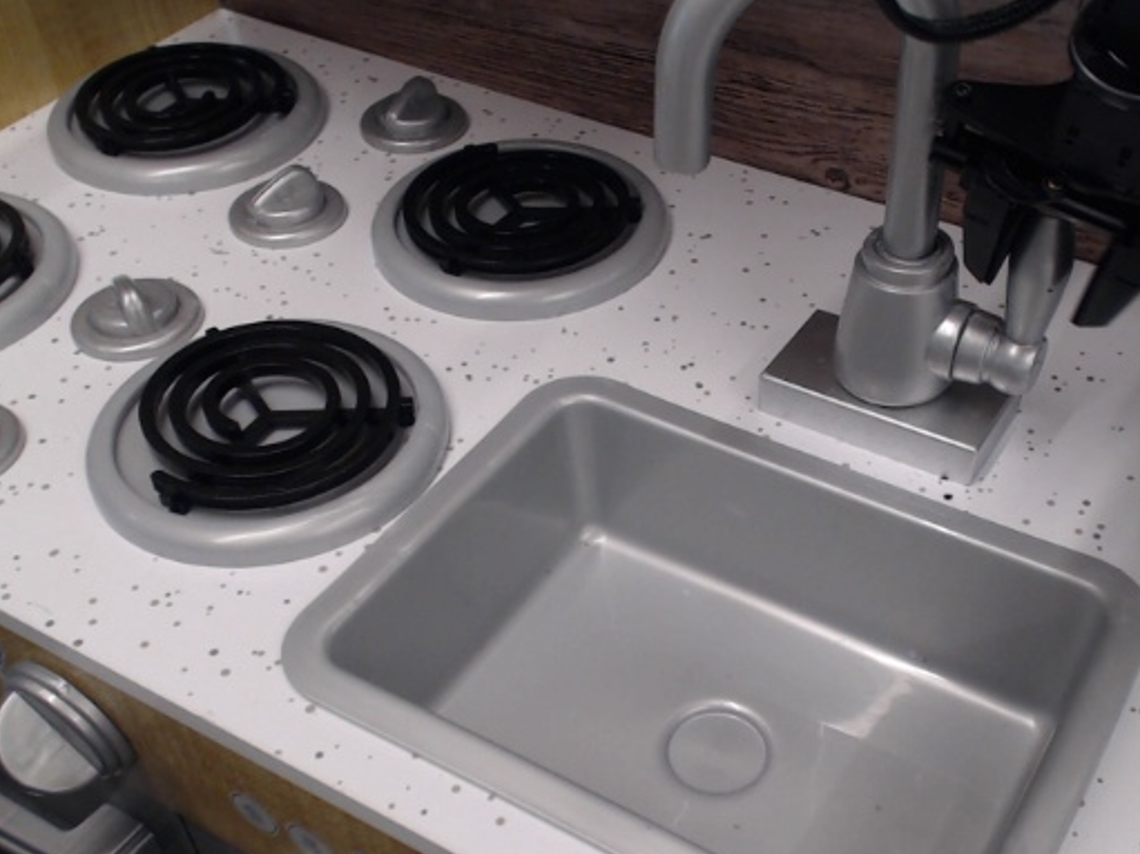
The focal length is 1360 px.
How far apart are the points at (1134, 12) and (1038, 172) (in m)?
0.081
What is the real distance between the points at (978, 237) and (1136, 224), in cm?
5.3
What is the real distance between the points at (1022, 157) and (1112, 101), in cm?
6.6
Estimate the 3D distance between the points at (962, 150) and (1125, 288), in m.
0.069
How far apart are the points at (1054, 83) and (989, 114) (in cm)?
2.5
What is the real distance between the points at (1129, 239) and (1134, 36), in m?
0.077
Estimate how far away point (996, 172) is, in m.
0.429
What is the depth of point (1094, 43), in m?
0.373
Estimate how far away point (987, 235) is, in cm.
45.1
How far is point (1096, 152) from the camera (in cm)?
40.1
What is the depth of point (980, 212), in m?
0.443
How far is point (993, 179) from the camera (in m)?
0.429
